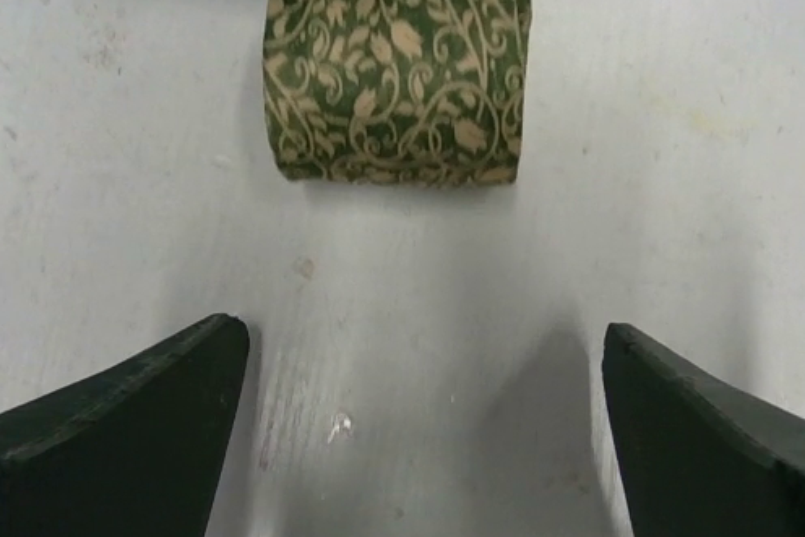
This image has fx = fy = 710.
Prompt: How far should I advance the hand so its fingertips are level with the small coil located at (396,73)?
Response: 2.8 cm

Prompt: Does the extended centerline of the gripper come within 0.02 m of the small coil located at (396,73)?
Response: nope

